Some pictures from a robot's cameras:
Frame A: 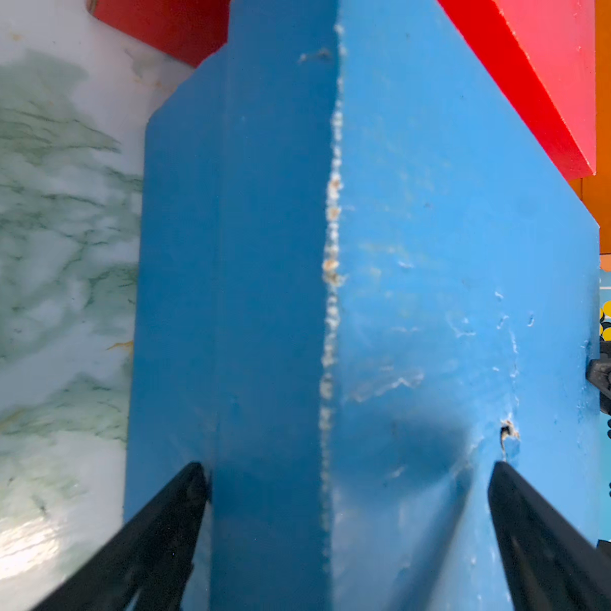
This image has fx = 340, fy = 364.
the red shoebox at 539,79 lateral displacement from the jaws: right: 9.4 centimeters
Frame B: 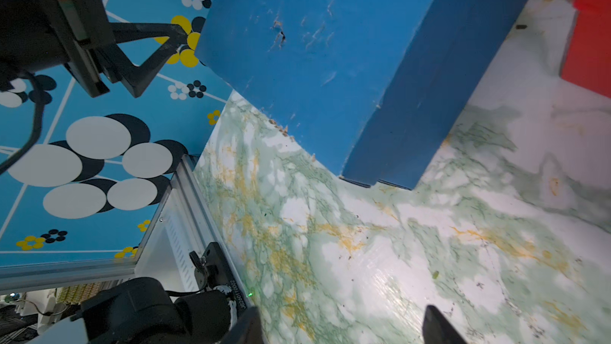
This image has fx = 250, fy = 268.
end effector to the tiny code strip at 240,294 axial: 18.4 centimeters
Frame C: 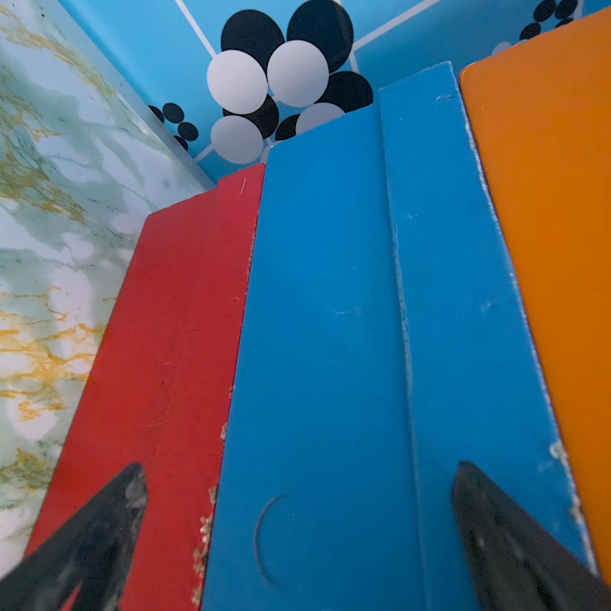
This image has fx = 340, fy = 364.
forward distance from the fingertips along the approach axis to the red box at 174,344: 10.2 centimeters
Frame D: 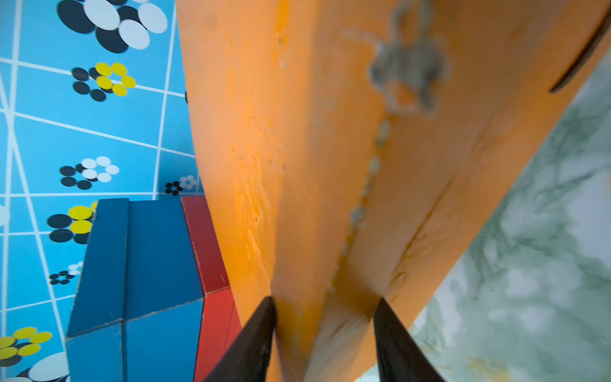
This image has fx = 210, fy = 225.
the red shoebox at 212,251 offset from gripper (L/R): left: 16.7 centimeters
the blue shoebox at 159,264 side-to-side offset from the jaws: left: 22.2 centimeters
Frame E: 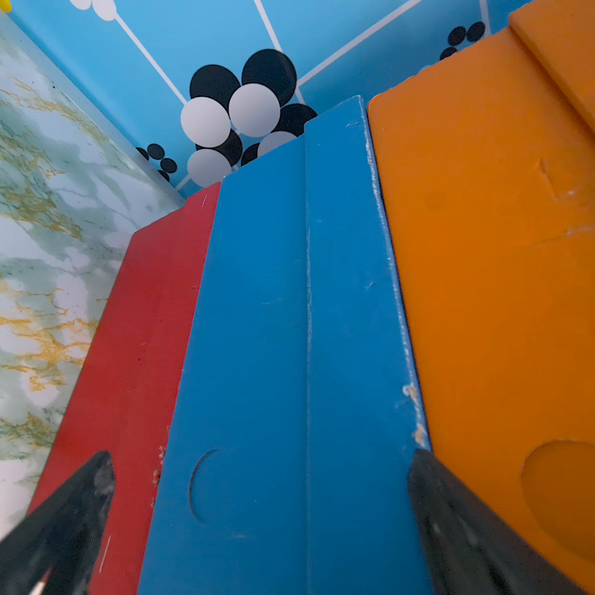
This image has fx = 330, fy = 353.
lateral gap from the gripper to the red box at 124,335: left: 10.1 centimeters
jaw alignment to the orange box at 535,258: right: 10.1 centimeters, up: 4.0 centimeters
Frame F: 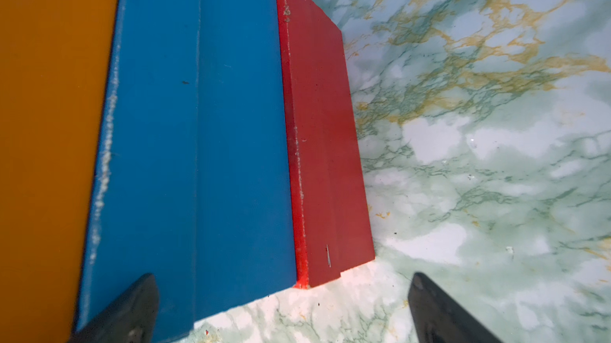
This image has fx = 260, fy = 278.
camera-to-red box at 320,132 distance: 21.9 centimeters
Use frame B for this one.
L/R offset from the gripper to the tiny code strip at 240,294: left: 13.5 centimeters
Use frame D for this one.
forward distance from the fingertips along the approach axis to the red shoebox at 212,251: 19.3 centimeters
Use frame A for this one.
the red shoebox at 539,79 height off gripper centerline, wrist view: up: 9.7 centimeters
